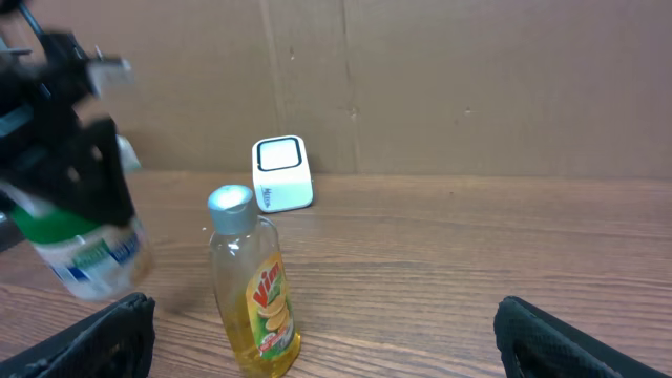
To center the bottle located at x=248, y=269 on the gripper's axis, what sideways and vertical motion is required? Left: 6.0 cm, then down: 7.9 cm
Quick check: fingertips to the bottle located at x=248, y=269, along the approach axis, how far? 12.0 cm
